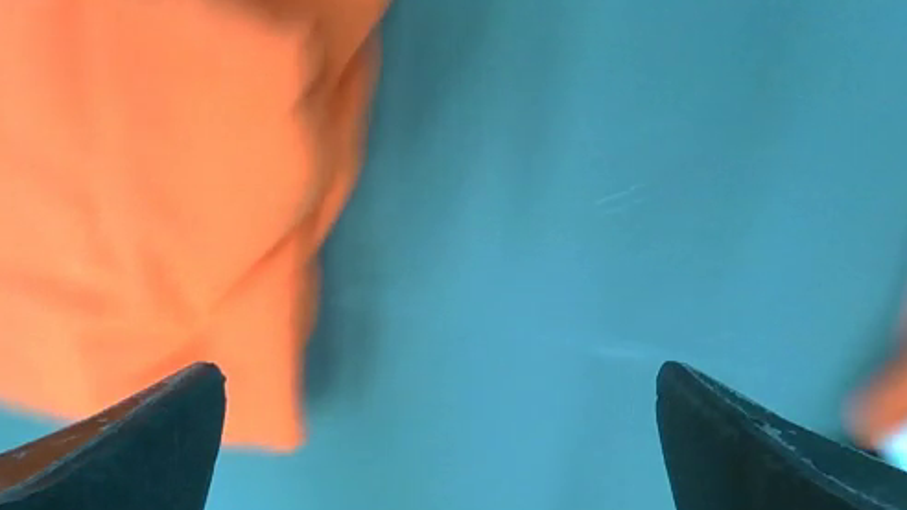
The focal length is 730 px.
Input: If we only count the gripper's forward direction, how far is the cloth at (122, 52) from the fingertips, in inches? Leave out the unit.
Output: 4
